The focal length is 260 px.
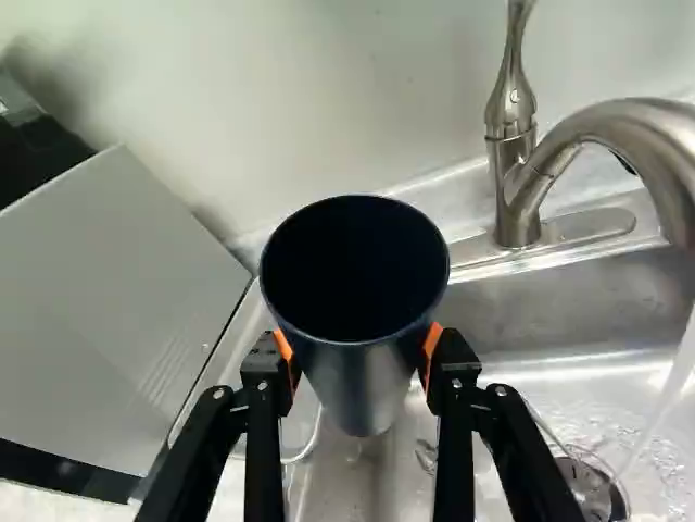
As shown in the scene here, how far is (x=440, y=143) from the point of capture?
1.261 feet

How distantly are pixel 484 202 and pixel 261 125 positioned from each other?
366 millimetres

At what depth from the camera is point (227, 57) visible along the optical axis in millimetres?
339

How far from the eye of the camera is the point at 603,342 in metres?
0.381

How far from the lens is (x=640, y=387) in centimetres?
35.4

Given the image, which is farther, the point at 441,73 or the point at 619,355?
the point at 619,355

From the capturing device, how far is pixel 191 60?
1.132 ft

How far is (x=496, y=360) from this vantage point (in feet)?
1.432

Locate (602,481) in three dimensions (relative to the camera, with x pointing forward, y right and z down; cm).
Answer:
(31.8, 31.3, 26.8)

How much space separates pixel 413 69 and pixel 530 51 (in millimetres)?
137

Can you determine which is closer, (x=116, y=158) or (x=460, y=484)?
(x=460, y=484)

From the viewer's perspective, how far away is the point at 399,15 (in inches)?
11.54

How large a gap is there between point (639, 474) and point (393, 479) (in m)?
0.315

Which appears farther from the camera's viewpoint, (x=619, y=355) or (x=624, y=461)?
(x=619, y=355)

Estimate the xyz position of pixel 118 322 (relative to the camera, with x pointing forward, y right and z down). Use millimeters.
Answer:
(318, -296, 64)

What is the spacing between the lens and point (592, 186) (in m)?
0.364

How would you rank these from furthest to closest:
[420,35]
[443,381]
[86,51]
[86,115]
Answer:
[86,115] → [86,51] → [420,35] → [443,381]

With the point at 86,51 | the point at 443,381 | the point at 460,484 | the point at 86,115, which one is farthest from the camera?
the point at 86,115

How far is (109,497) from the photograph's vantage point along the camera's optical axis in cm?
27.4

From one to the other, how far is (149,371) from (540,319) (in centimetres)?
54.5

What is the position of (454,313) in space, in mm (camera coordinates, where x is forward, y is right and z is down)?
(399, 149, 65)

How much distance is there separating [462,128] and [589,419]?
1.475 feet

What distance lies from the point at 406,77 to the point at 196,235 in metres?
0.403
